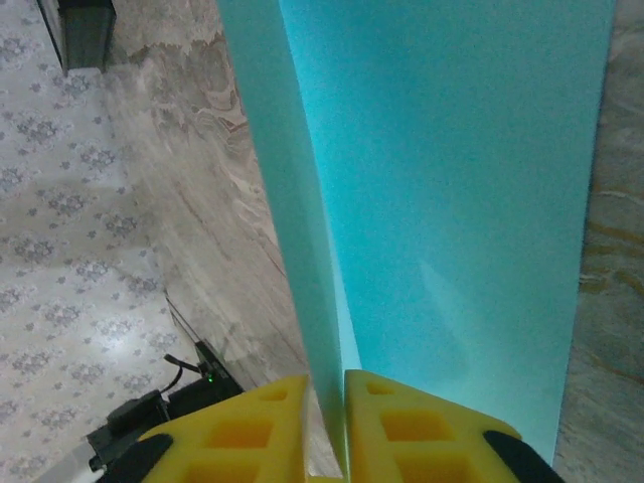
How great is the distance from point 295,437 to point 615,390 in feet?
0.227

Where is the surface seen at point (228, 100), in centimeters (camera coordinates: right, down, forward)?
(-4.8, -7.3, 20.1)

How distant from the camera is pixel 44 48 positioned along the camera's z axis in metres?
0.566

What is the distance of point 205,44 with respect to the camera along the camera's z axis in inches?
7.95

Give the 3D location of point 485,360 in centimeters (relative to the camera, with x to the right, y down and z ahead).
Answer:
(4.5, 3.3, 10.9)

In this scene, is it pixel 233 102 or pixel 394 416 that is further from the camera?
pixel 233 102

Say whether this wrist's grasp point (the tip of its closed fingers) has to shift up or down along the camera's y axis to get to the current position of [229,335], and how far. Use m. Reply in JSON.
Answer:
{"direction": "down", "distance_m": 0.056}

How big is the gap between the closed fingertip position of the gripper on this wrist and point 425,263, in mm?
47

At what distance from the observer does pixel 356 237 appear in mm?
140

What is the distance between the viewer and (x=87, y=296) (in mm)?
653

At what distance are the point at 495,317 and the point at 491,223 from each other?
0.026 metres

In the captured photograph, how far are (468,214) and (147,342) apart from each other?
0.748 metres

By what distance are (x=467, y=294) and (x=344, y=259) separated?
0.180 feet

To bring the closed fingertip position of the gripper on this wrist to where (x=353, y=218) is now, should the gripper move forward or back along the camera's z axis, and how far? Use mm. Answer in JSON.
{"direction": "forward", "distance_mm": 45}

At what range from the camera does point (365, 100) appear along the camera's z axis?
114mm

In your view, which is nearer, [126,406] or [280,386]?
[280,386]

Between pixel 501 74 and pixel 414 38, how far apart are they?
25 mm

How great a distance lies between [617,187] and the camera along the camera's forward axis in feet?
0.231

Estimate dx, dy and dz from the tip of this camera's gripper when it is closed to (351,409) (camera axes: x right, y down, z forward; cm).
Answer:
(0.4, -0.3, -1.8)

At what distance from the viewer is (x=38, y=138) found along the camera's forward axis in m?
0.581

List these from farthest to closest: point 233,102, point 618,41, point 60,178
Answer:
point 60,178
point 233,102
point 618,41

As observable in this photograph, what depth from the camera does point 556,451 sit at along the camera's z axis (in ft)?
0.332

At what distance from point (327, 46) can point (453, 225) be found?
0.218 feet

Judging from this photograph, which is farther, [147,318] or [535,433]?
[147,318]

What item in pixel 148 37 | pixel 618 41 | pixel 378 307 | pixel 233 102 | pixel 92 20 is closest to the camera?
pixel 618 41

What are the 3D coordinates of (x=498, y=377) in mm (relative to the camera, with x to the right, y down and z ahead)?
(48, 37, 107)

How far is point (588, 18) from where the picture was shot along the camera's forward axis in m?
0.065
